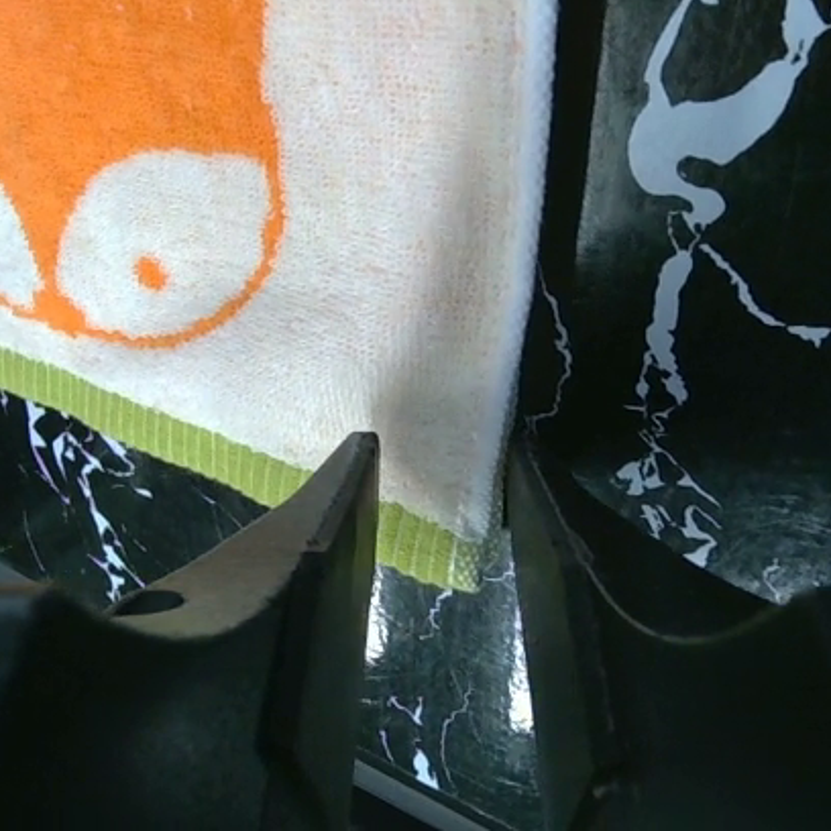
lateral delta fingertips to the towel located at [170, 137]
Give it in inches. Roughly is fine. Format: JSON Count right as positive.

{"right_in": -2}

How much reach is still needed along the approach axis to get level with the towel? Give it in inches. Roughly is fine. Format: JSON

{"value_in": 2}

